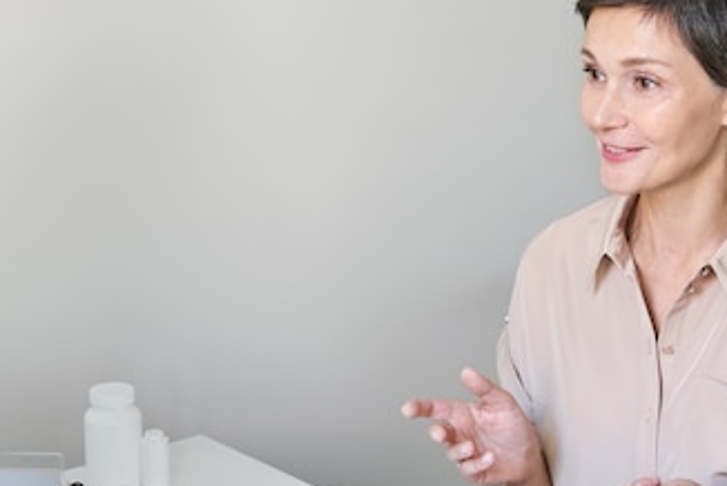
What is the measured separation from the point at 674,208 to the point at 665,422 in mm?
257

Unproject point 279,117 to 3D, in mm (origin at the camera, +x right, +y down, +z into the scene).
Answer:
(-129, -193, 2208)

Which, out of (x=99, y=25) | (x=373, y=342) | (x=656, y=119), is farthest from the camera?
(x=373, y=342)

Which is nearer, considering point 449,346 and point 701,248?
point 701,248

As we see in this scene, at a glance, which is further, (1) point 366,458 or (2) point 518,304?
(1) point 366,458

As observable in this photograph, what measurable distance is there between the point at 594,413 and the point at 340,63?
0.74 meters

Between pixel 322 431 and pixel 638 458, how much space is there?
70 cm

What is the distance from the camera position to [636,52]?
1.68 metres

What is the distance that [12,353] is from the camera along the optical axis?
1.98 meters

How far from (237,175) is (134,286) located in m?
0.24

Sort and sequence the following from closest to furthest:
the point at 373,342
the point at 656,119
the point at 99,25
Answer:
the point at 656,119, the point at 99,25, the point at 373,342

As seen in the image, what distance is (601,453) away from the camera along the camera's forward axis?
1.80 metres

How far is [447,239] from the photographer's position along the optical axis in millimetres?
2435

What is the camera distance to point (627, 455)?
1.78m

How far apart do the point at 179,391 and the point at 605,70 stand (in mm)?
832

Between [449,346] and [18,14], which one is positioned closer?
[18,14]

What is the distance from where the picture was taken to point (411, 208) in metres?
2.38

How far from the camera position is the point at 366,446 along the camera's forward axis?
2.40 meters

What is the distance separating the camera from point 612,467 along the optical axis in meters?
1.79

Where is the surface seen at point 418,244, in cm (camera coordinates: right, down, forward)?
(9, 0, 240)

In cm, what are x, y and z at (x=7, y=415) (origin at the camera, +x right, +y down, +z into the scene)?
(-50, 24, 199)

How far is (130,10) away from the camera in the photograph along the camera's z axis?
202 centimetres

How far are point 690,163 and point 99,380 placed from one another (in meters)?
0.89
